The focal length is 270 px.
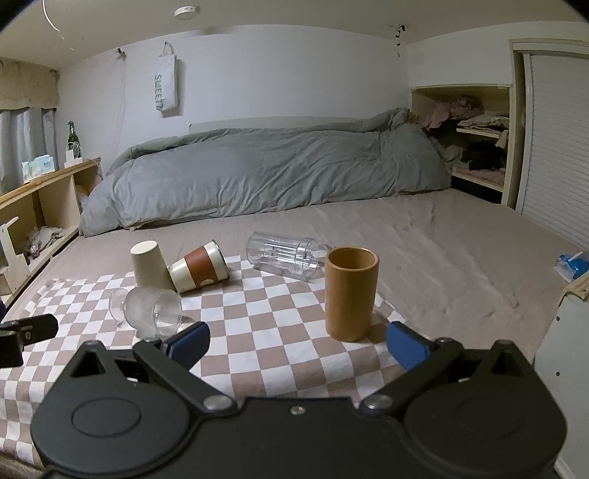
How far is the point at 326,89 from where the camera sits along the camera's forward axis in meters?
1.385

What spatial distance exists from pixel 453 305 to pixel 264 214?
2.667ft

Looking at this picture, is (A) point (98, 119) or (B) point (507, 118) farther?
(A) point (98, 119)

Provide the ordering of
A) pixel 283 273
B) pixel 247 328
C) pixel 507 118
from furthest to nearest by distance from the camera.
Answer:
1. pixel 507 118
2. pixel 283 273
3. pixel 247 328

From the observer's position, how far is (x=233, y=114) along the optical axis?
4.350 feet

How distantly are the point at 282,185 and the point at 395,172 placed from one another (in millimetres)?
569

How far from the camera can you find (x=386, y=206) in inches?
45.48

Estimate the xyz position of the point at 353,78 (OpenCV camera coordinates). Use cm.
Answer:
(32.3, -107.3, 138.4)

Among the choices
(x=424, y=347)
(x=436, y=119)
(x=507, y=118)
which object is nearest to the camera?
(x=424, y=347)

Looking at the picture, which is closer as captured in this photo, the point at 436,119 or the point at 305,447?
the point at 305,447

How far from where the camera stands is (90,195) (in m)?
0.952

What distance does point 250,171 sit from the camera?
3.780 ft

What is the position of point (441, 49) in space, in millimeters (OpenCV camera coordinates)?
(822, -1200, 1093)

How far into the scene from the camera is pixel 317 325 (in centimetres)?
40.7

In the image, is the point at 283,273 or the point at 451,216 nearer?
the point at 283,273

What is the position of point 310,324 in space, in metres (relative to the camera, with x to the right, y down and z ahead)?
(0.015, 0.104, 0.412)

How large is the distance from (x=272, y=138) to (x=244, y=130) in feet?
0.554

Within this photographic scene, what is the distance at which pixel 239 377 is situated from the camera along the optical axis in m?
0.321

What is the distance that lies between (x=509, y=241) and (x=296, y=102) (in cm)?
127.6

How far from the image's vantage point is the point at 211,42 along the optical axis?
109.4cm

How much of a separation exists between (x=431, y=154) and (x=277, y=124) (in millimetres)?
879

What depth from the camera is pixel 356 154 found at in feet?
4.307

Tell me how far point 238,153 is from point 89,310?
38.53 inches
